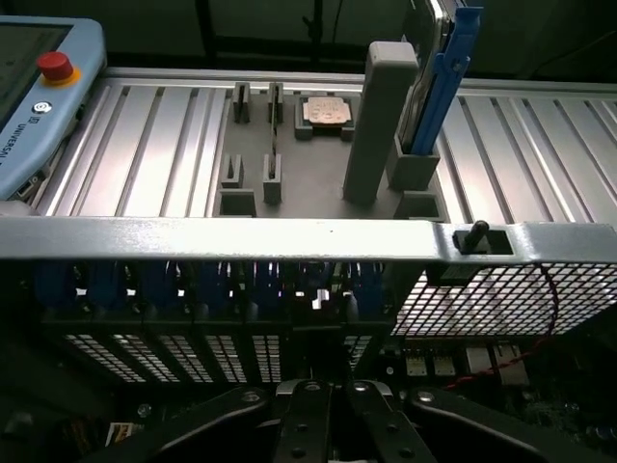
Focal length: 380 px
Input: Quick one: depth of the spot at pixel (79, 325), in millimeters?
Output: Around 152 millimeters
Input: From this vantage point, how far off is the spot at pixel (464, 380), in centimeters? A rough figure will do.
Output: Around 21 centimeters
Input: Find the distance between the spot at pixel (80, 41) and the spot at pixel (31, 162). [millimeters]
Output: Around 196 millimeters
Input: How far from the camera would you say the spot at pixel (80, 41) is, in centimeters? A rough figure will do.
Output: Around 43 centimeters
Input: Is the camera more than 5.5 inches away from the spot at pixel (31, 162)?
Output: Yes
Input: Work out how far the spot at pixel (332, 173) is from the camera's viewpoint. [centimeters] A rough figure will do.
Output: Around 37 centimeters
